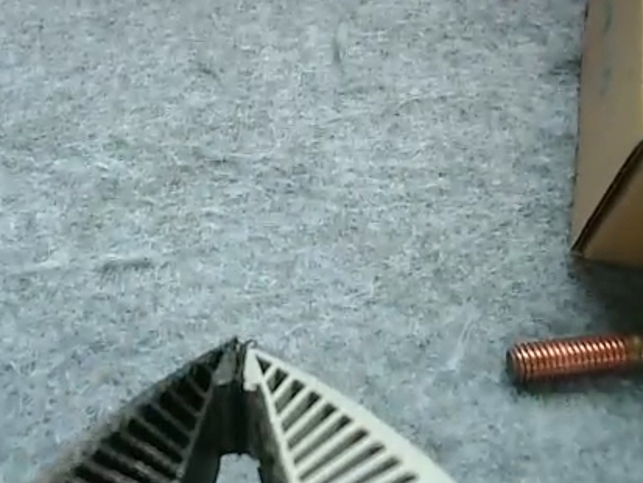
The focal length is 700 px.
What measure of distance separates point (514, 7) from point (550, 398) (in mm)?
134

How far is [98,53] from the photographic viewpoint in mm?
233

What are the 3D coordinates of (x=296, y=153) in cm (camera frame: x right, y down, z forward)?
(-0.8, -2.7, 21.3)

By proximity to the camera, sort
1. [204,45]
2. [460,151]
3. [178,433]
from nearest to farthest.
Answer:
[178,433], [460,151], [204,45]

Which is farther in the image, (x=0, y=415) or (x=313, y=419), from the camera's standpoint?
(x=0, y=415)

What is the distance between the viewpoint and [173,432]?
4.02 inches

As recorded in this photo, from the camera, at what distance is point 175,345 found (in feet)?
0.605

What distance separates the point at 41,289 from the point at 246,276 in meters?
0.058

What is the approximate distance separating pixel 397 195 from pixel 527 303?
4.7 centimetres

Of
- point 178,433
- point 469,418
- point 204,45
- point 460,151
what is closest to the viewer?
point 178,433

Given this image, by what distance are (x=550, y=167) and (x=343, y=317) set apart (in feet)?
0.253

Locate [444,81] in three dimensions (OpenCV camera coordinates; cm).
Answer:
(3.9, -5.0, 22.6)

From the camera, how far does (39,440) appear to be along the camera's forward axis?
17.2 cm

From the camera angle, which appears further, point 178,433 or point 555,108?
point 555,108

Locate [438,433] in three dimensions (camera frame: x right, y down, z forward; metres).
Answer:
(0.029, 0.047, 0.173)

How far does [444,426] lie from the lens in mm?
174

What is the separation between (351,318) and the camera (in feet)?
0.616

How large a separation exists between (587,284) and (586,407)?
3.4 centimetres

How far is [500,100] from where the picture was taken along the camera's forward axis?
0.222m

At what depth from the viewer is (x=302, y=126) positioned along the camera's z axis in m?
0.218

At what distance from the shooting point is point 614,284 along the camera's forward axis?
7.57 inches

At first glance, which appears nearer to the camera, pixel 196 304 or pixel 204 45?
pixel 196 304

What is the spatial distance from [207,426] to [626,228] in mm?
116
